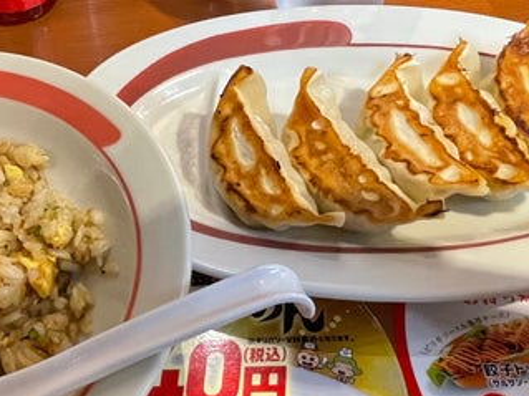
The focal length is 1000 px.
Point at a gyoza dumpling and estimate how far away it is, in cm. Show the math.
Pixel: (257, 161)
Endpoints: (226, 85), (287, 227)
Size in pixels = sqrt((287 - 226)^2 + (227 - 85)^2) = 155 px
Actual size ≈ 7.0 cm
Distance from the camera = focal length * actual size / size in pixels = 1000 * 7.0 / 155 = 45.2 cm
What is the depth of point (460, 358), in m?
0.41
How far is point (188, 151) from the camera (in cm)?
48.7
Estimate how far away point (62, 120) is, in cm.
43.6
